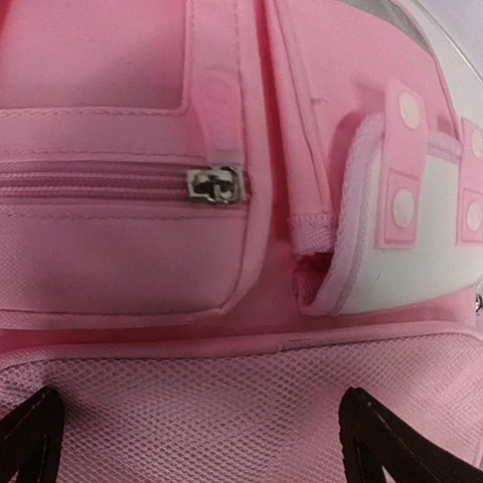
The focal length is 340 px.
lateral move to align with the zip pocket at pixel (x=121, y=240):
28 millimetres to the left
the bag at pixel (x=195, y=216) approach-axis distance ahead of gripper:
44 millimetres
the bag at pixel (x=195, y=216) side-to-side offset relative to the gripper:
4 millimetres to the left
in-hand camera vertical offset from the tool axis to the bag at pixel (x=195, y=216):
43 millimetres up
